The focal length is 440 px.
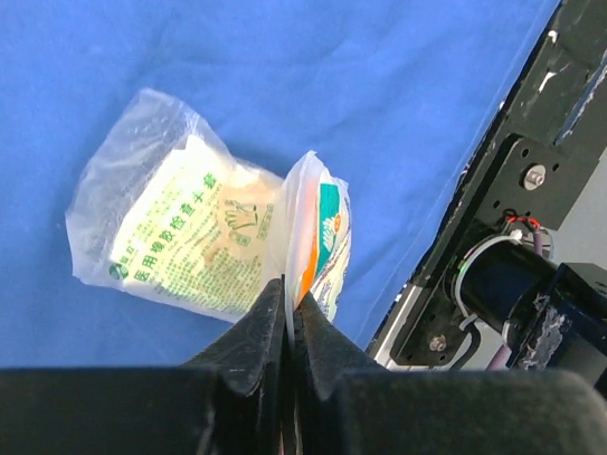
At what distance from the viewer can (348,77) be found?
0.727 feet

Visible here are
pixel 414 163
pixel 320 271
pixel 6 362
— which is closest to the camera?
pixel 320 271

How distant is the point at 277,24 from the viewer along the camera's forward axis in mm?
196

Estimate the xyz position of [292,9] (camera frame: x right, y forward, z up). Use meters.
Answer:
(-0.005, 0.196, 0.097)

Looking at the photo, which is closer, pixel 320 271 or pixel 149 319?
pixel 320 271

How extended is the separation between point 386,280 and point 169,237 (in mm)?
158

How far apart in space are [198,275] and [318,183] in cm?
9.8

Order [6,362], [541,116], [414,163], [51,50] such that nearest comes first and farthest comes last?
[51,50] → [6,362] → [414,163] → [541,116]

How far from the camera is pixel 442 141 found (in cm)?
26.4

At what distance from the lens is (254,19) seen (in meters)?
0.191

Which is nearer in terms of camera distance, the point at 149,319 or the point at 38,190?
the point at 38,190

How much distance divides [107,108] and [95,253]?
6.3 cm

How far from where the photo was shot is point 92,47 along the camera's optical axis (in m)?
0.170

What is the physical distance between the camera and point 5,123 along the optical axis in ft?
0.552

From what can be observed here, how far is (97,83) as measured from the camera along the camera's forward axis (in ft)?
0.578

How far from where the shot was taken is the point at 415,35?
22.7 centimetres

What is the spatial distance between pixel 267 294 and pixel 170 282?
9.4 cm

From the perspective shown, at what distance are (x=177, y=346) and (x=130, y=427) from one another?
0.232m

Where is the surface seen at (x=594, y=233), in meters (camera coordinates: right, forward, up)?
(0.270, 0.407, -0.005)

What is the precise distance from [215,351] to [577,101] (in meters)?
0.336

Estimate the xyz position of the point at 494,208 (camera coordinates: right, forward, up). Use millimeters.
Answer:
(144, 332, 14)

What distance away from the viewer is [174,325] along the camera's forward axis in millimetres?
241
